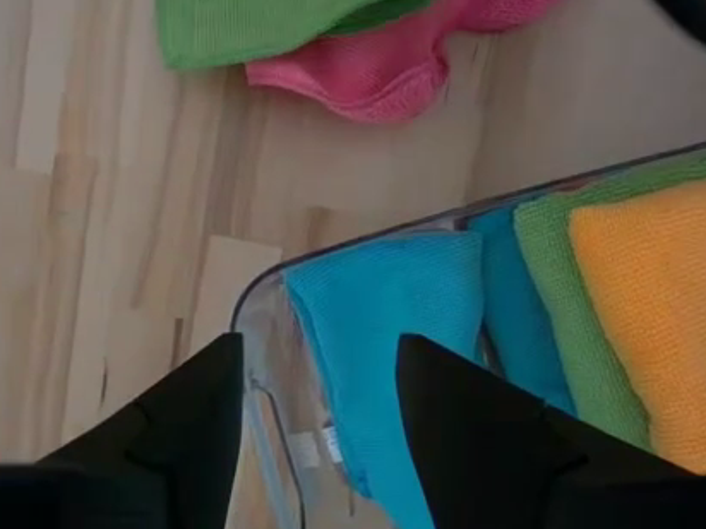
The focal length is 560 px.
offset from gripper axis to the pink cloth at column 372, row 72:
Right: 3.3 centimetres / up: 5.3 centimetres
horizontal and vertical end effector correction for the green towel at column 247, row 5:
Left: 2.6 centimetres / up: 8.4 centimetres
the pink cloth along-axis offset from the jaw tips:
18.0 centimetres
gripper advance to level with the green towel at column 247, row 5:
19.9 centimetres
